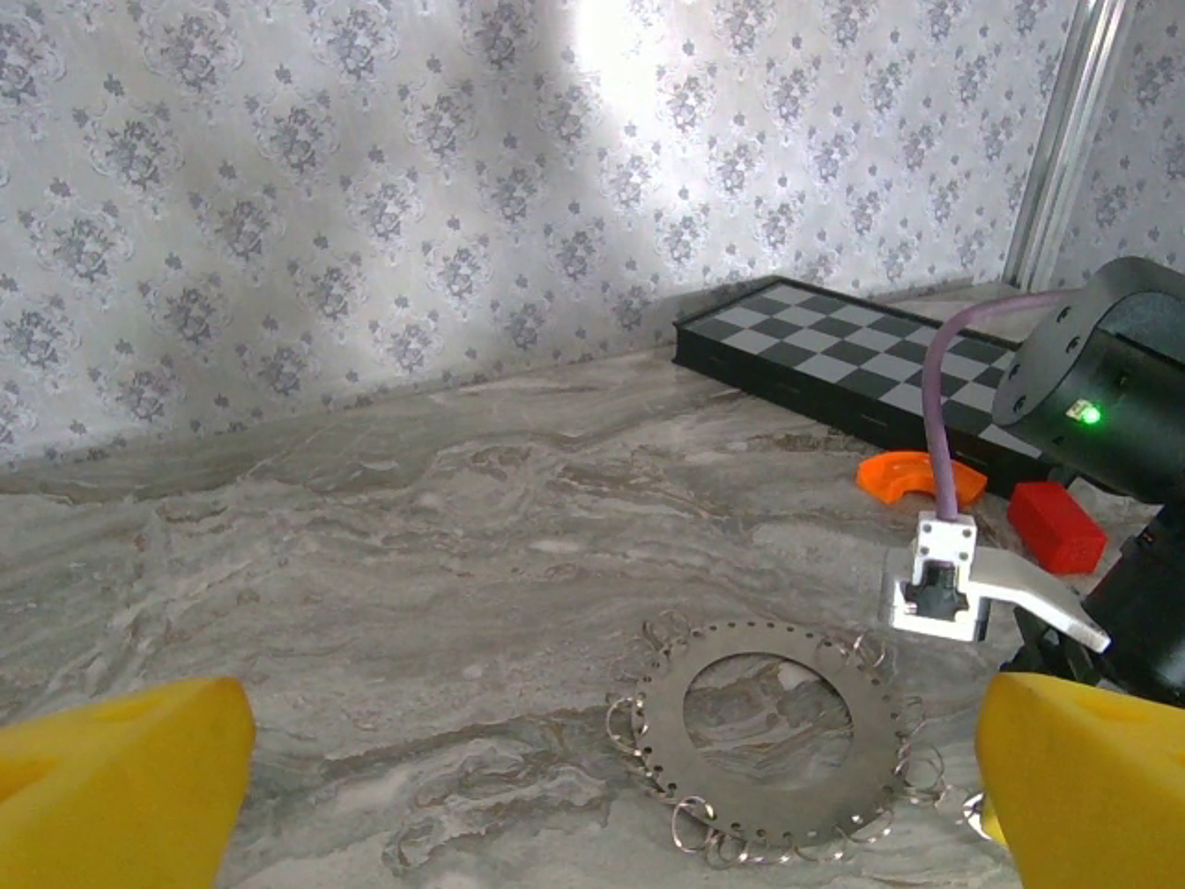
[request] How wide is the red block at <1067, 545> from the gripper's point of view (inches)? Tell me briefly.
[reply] Maybe 1.6 inches.
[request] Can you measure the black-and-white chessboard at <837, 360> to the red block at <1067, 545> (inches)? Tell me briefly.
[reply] 9.6 inches or so.
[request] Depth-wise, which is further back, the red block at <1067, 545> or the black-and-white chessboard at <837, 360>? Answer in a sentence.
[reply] The black-and-white chessboard is the more distant one.
